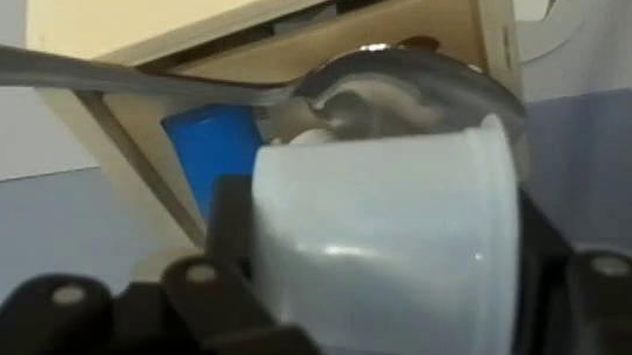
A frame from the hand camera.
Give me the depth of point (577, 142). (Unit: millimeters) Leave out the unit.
541
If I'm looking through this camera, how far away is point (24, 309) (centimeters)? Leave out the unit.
11.2
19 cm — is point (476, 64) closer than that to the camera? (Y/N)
N
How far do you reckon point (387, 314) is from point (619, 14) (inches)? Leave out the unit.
15.4
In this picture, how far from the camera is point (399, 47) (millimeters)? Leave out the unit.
277
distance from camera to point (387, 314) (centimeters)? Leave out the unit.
15.3
